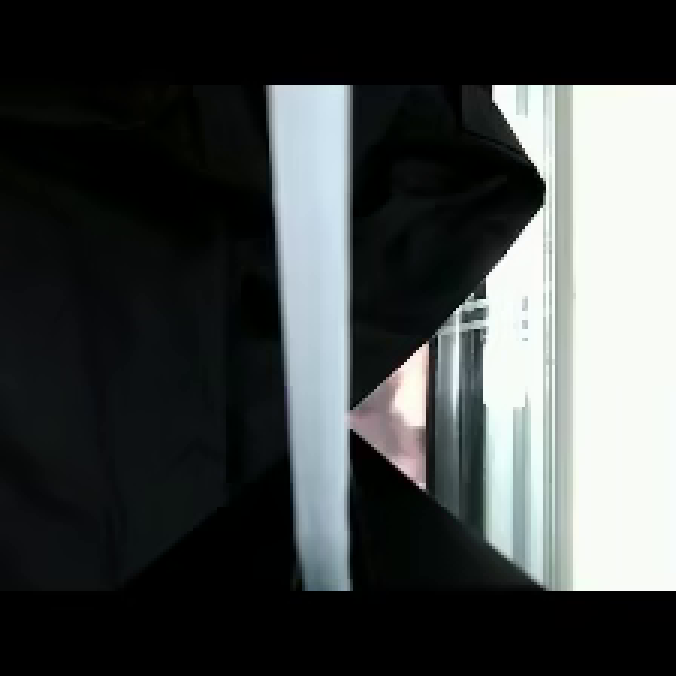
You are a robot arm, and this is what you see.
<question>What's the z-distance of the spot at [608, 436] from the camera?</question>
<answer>35.6 cm</answer>
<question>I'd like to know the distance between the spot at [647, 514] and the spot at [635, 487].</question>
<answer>1.5 cm</answer>
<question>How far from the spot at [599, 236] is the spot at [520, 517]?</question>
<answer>14.4 cm</answer>
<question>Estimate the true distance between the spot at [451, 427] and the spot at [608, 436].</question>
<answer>8.7 cm</answer>
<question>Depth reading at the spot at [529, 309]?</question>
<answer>34.5 cm</answer>
